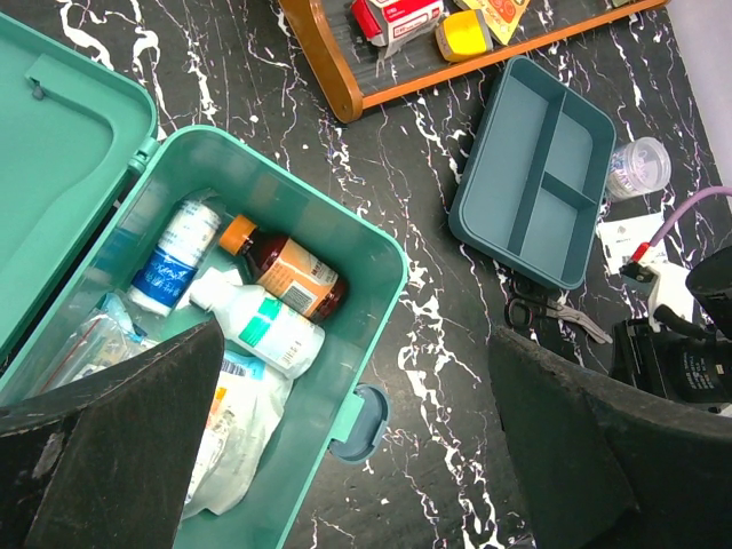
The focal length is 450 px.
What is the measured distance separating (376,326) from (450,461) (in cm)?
21.1

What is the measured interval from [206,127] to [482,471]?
0.376 meters

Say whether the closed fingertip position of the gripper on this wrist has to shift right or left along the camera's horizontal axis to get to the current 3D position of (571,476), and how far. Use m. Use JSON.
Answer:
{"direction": "right", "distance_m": 0.045}

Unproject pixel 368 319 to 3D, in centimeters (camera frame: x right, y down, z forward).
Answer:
(0.7, 2.7, 28.8)

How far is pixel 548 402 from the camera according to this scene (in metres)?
0.100

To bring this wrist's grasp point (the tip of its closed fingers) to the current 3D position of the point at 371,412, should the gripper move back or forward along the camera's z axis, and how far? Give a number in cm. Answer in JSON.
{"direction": "forward", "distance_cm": 12.9}

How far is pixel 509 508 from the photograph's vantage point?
42.6 cm

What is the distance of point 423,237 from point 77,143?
0.285 m

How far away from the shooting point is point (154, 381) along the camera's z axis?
102 mm

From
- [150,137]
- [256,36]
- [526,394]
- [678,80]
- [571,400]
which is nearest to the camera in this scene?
[571,400]

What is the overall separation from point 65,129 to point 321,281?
18.5 cm

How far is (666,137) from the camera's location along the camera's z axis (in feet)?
1.869

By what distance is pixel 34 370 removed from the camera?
0.223 metres

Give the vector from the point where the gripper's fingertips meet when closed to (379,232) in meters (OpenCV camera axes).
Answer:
(0.015, -0.046, 0.123)

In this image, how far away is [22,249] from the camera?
22.3 centimetres

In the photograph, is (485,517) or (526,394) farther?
(485,517)

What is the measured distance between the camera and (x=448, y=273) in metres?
0.431

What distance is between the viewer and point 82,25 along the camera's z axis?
0.341 meters

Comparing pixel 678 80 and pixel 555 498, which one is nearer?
pixel 555 498

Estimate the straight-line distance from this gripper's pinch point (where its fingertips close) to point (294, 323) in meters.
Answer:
0.185

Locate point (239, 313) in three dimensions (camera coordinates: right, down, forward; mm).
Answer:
(-83, 26, 315)

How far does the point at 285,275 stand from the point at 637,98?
51.7 centimetres

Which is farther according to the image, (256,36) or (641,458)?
(256,36)

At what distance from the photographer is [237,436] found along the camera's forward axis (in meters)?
0.287

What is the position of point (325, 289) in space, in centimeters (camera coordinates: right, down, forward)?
(-2.4, 0.9, 33.7)

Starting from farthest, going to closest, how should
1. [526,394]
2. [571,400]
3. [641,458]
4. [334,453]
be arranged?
[334,453]
[526,394]
[571,400]
[641,458]

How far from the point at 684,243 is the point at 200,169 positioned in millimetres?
580
